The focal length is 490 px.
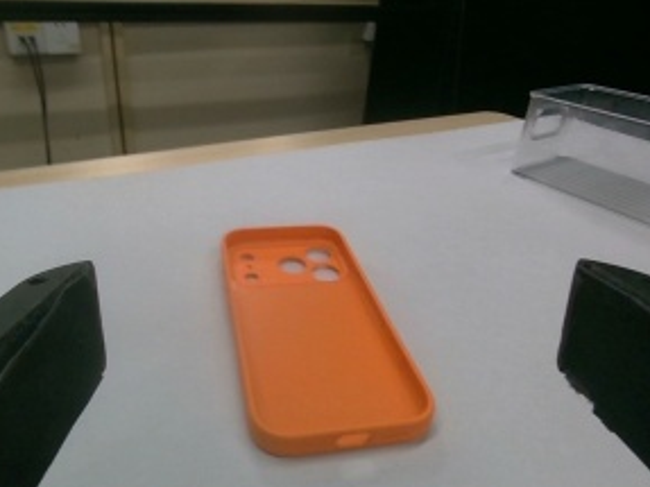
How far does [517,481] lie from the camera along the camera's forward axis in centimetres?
18.3

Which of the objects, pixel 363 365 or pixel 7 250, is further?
pixel 7 250

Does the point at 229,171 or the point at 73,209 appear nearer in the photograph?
the point at 73,209

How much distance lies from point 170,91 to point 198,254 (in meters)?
1.304

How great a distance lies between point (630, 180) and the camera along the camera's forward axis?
39.4 cm

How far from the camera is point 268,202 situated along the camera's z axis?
1.191 ft

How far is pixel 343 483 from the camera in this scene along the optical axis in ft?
0.566

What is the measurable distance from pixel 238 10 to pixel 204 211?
4.181ft

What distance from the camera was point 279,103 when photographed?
169.1cm

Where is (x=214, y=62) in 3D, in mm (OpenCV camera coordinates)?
(-343, -557, 1482)

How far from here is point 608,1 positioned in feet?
3.537

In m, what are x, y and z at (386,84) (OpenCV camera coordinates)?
(0.178, -0.475, 1.496)

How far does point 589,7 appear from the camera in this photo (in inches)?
43.80

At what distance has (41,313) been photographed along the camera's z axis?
0.222 feet

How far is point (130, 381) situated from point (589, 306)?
0.579ft

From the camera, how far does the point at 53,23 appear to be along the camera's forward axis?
115.8 cm

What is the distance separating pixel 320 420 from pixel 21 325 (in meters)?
0.148

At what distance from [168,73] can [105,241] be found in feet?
4.172

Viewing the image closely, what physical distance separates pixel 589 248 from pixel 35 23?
1303 mm

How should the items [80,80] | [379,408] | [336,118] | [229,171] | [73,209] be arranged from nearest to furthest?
[379,408] < [73,209] < [229,171] < [80,80] < [336,118]

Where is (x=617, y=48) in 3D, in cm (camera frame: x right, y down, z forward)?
(60.2, -40.5, 108.0)

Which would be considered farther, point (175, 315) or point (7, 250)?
point (7, 250)

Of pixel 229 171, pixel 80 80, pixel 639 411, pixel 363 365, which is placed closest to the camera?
pixel 639 411
